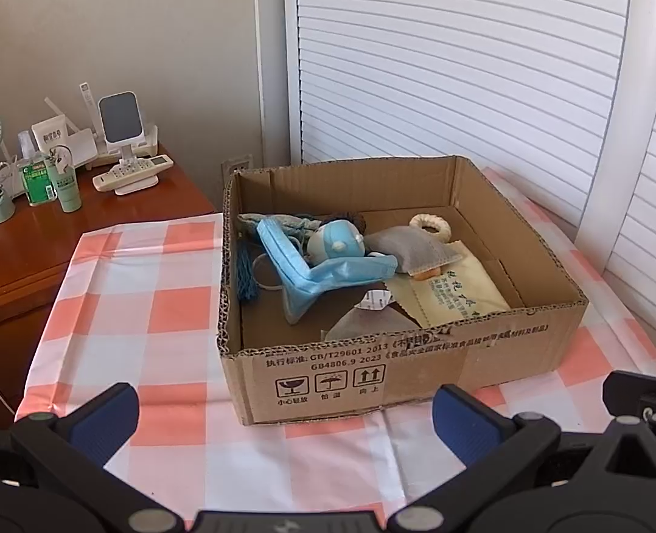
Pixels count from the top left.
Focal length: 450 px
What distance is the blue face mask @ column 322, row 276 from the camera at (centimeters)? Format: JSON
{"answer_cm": 33.0}
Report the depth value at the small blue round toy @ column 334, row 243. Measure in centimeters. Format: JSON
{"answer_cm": 37.9}
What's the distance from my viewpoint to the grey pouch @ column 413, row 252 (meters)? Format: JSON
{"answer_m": 0.386}
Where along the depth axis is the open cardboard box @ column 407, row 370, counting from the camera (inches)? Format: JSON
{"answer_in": 11.3}
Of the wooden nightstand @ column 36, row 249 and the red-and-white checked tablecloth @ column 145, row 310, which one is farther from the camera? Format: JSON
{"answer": "wooden nightstand"}
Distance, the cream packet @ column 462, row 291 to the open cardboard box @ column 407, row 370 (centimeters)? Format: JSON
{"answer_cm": 12.3}
